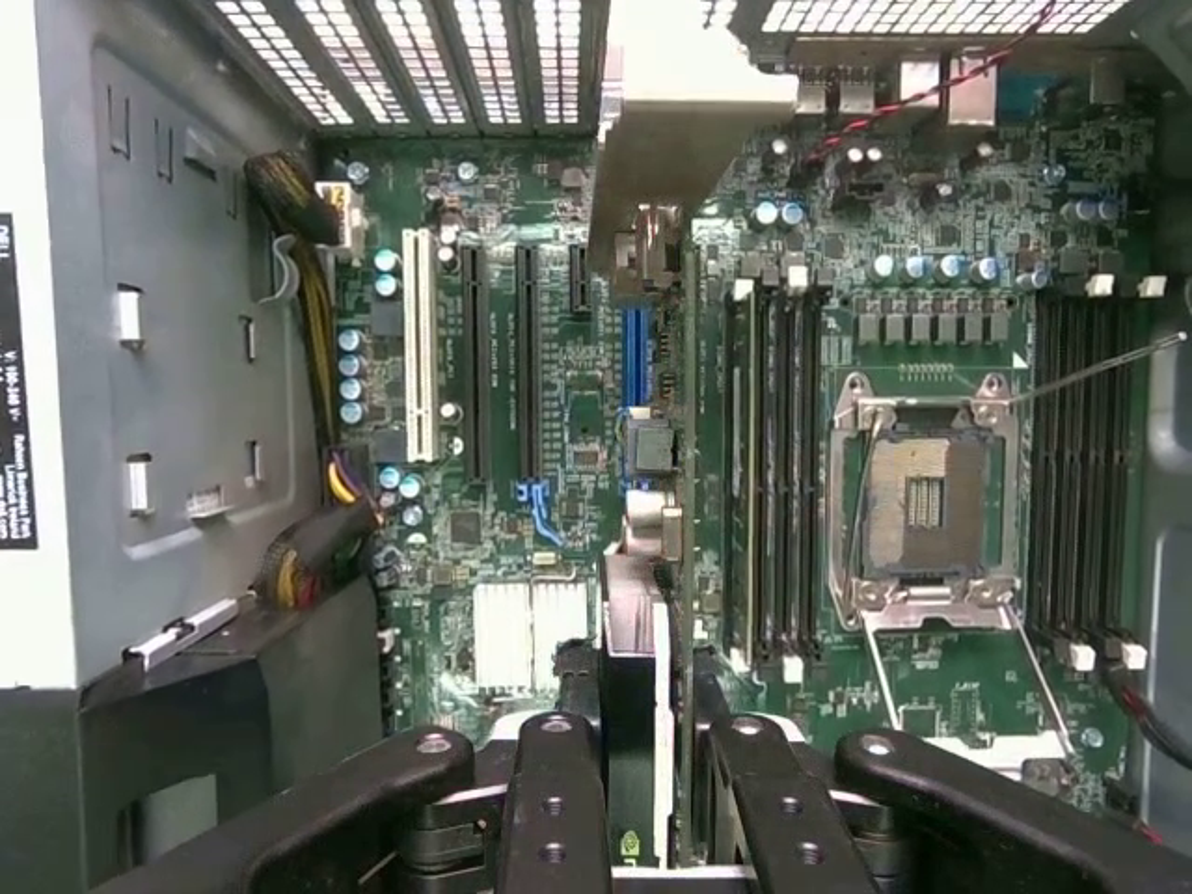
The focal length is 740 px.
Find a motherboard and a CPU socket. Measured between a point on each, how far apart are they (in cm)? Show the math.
Motherboard: at (839, 399), depth: about 28.8 cm
CPU socket: at (921, 466), depth: about 28.9 cm
Offset in the image plane: about 4.2 cm
Depth offset = 28.9 - 28.8 = 0.1 cm
Straight-line distance = sqrt(offset in the image plane^2 + depth offset^2) = sqrt(4.2^2 + 0.1^2) = 4.2 cm
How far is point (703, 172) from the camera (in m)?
0.114
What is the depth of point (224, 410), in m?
0.210
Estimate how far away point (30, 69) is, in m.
0.137
